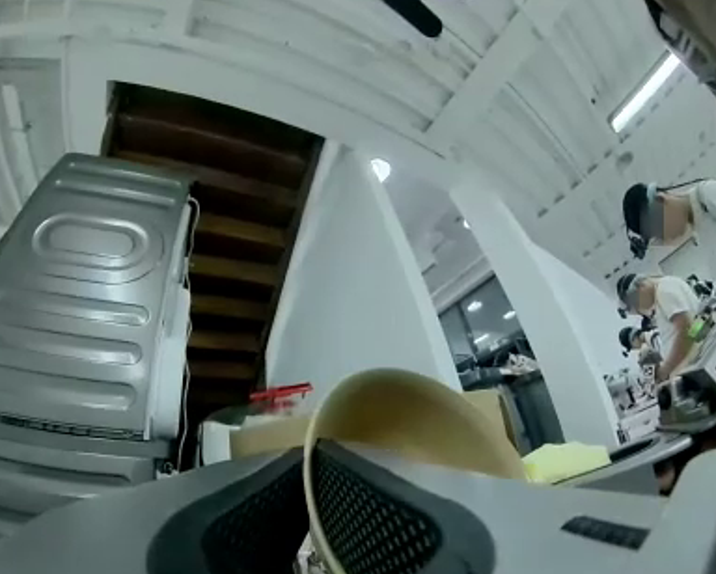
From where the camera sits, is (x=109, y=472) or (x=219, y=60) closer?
(x=109, y=472)

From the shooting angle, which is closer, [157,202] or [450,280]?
[157,202]

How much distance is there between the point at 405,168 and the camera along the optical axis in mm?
1781

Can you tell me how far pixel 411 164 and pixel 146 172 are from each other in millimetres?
1519

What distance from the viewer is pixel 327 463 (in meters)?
0.092

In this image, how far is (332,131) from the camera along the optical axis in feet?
4.800

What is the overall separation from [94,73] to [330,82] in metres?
1.223

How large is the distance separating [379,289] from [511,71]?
1.573 meters

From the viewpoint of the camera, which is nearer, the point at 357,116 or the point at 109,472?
the point at 109,472

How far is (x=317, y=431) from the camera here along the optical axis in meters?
0.106

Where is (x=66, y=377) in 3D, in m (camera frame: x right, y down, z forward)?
(-0.548, 0.171, 0.349)

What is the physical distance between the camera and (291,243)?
5.862ft

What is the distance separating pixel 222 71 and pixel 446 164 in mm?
1447

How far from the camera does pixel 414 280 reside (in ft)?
3.551

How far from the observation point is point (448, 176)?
1.901m

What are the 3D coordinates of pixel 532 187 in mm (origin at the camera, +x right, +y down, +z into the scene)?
(1691, -956, 2495)

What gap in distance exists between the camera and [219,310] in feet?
5.558

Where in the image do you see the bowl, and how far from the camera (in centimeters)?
(420, 416), 14.5 centimeters
